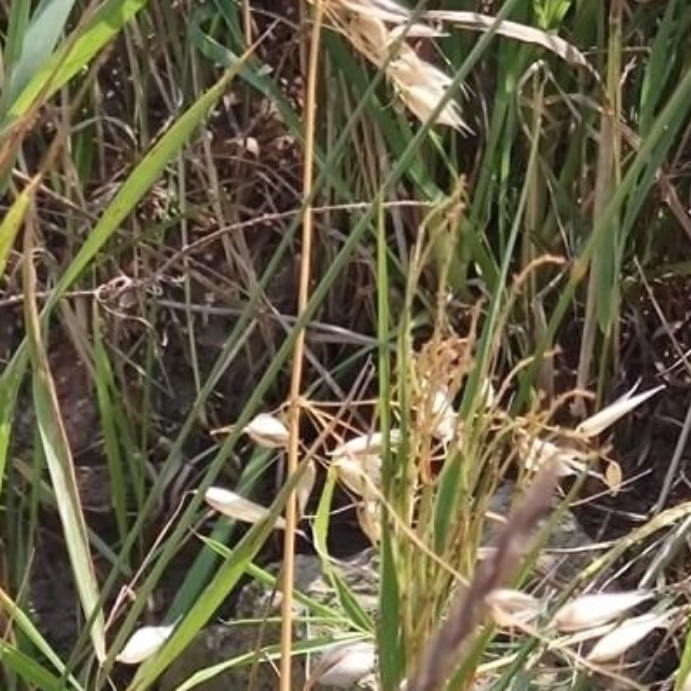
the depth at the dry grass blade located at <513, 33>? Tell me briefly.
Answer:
The camera is separated from the dry grass blade located at <513, 33> by 574 mm.
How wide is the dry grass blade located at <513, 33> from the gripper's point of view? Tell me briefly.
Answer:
The real-world width of the dry grass blade located at <513, 33> is close to 4 mm.
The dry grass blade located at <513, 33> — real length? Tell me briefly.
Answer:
The maximum extent of the dry grass blade located at <513, 33> is roughly 38 mm.
